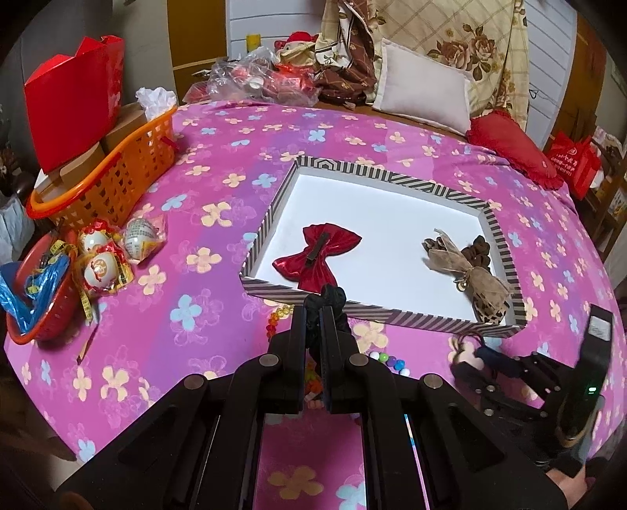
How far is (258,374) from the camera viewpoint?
0.072 m

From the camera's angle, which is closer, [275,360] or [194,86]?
[275,360]

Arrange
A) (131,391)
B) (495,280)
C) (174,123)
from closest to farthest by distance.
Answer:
(131,391) → (495,280) → (174,123)

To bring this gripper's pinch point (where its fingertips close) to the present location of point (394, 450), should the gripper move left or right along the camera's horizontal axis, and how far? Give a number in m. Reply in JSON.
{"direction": "right", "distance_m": 0.021}

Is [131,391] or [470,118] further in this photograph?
[470,118]

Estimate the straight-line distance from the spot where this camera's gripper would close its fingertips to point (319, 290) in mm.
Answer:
106

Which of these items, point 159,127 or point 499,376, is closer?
point 499,376

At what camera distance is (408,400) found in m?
0.065

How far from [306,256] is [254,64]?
0.843 metres

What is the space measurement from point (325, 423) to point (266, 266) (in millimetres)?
174

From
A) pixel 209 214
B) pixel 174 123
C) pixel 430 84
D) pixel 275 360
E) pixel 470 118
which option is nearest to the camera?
pixel 275 360

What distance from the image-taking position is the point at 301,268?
251 millimetres

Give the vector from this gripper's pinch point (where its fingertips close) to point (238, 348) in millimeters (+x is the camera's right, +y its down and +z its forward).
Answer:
(-69, 53, 82)

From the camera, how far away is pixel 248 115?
0.562 m

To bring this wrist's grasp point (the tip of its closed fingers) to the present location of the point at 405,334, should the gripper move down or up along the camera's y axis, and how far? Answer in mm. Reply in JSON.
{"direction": "down", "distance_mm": 45}

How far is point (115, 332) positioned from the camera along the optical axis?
20.3 centimetres

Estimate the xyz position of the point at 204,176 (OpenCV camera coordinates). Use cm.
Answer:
(-18.4, -14.0, 37.9)

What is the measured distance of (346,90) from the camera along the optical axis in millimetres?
686

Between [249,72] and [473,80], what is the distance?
95.7cm

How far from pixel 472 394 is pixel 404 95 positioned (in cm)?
91.9

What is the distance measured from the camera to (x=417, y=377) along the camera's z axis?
7.83 inches

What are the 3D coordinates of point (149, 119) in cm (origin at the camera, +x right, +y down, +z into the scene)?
(-27.6, -23.6, 29.8)

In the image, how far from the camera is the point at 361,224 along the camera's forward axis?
31.5 cm

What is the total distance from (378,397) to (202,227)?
30.3 centimetres

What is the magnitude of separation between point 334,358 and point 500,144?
919 mm

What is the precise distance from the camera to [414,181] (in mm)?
338

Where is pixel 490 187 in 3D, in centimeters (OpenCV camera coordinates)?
(41.8, -16.1, 42.9)
